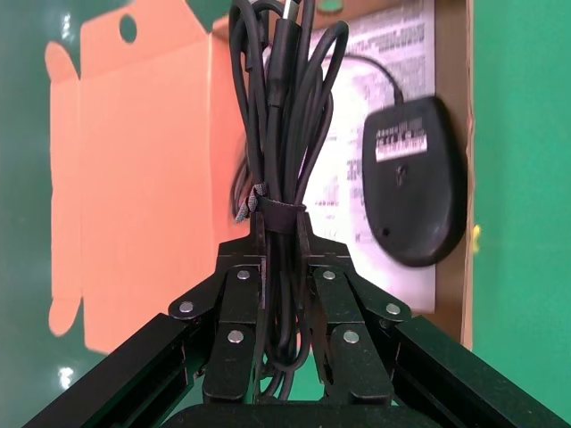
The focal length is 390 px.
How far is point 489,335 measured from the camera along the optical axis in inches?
9.71

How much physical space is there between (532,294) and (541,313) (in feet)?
0.037

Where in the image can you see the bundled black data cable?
[280, 134]

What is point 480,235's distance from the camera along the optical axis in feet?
0.805

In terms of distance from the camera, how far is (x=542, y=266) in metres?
0.231

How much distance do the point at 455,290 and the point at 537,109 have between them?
112 millimetres

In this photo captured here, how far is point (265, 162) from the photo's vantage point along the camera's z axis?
15.3 centimetres

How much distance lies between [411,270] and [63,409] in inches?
8.83

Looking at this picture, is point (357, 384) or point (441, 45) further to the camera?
point (441, 45)

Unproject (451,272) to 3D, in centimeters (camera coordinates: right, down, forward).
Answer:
(9.8, 3.5, 23.7)

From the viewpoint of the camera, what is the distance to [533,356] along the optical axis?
0.236m

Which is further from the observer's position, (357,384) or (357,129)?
(357,129)

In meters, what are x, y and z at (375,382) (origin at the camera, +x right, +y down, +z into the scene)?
(0.018, 0.035, 0.081)

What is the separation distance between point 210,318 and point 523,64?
22.7 cm

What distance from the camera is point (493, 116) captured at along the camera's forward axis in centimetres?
23.7

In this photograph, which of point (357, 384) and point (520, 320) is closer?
point (357, 384)

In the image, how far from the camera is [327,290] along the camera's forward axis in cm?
11.5

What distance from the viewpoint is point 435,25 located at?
0.800 ft
